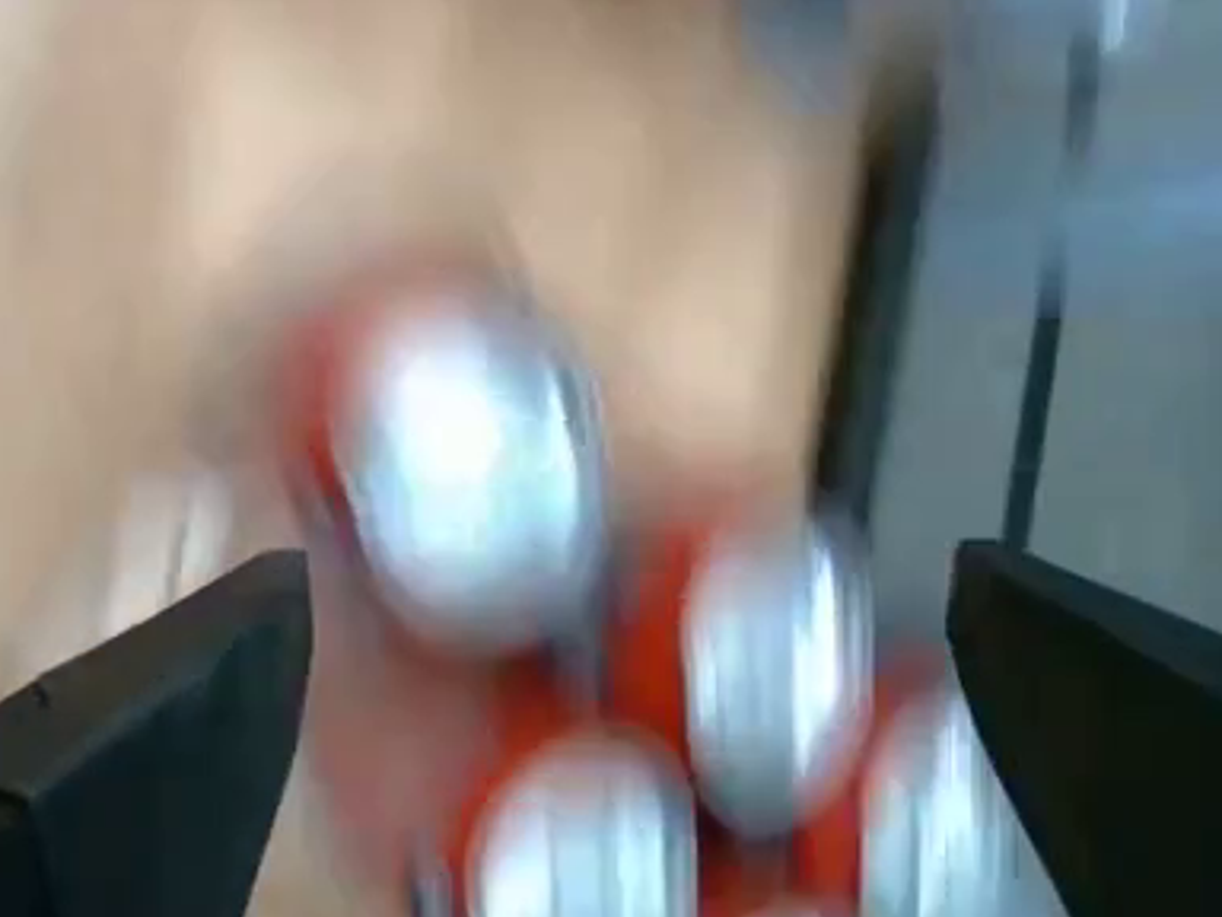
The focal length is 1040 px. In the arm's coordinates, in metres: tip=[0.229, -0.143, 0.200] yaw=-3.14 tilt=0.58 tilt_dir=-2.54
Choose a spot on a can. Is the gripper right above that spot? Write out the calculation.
Can: at (739, 673)
Spot straight below the gripper: (217, 472)
Gap right in the image ≈ 0.086 m
Gap up in the image ≈ -0.038 m
Image right, in the arm's axes = (cos(yaw), sin(yaw)) = (cos(-3.14), sin(-3.14)) = (-1.000, -0.002)
Image up, in the arm's axes = (-sin(yaw), cos(yaw)) = (0.002, -1.000)
Move = gap right * image right + gap up * image up = 0.086 * (-1.000, -0.002) + (-0.038) * (0.002, -1.000) = (-0.086, 0.038) m
Goal = tip + move = (0.229, -0.143) + (-0.086, 0.038) = (0.143, -0.105) m
Length of the move = sqrt((-0.086)^2 + 0.038^2) = 0.094 m
Lined up (within 0.02 m)? 0.094 >= 0.02, so no
